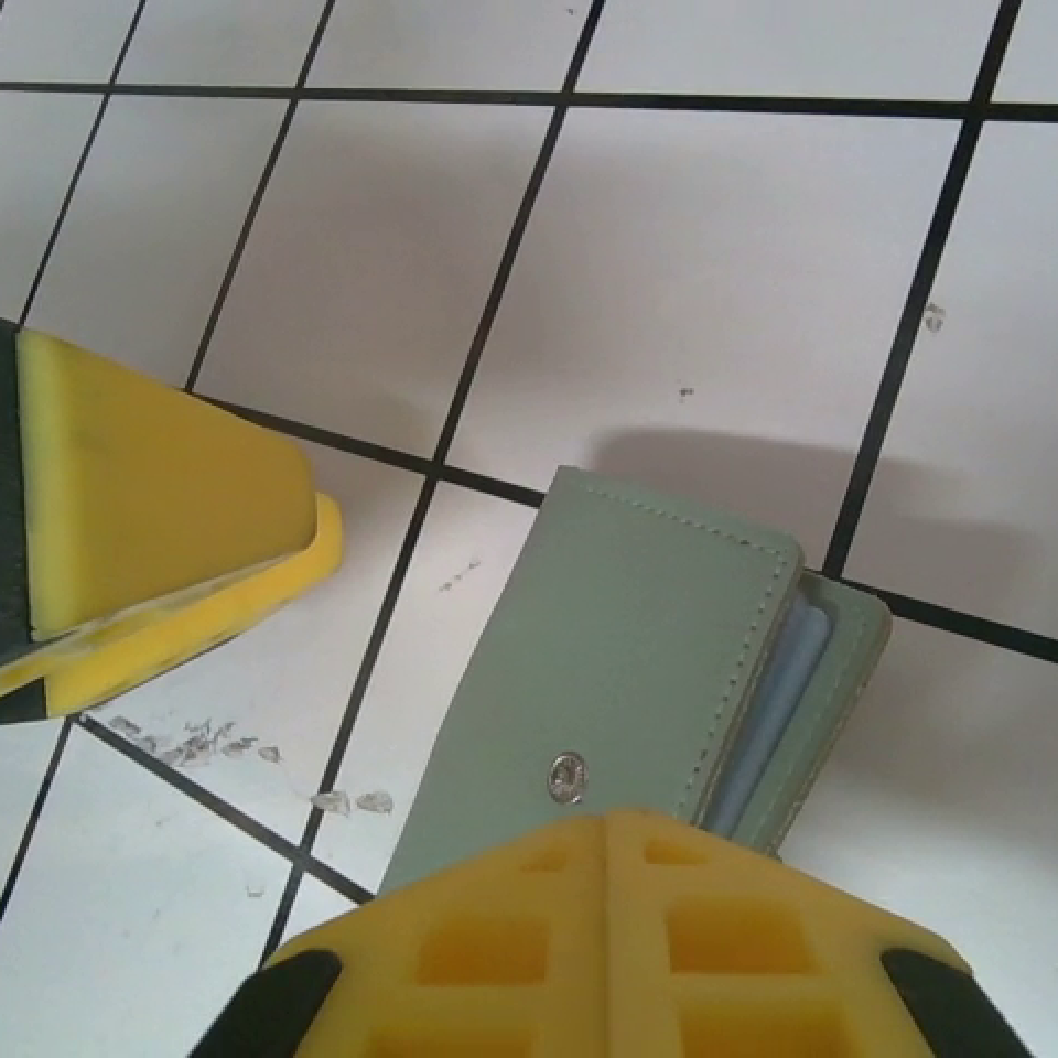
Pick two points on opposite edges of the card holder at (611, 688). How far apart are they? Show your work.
True size ≈ 6.7 cm
Edge pixels: (470, 659), (796, 809)
Size in the image = √((796 - 470)² + (809 - 659)²) = 359 px
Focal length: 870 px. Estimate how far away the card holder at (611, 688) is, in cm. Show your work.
Depth = focal length × true size / size in the image = 870 × 6.7 / 359 = 16.2 cm
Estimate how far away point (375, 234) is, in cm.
24.0
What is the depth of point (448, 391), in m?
0.219
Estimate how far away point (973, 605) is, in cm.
15.7
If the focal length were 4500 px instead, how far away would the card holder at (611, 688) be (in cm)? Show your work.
Depth = focal length × true size / size in the image = 4500 × 6.7 / 359 = 84.0 cm
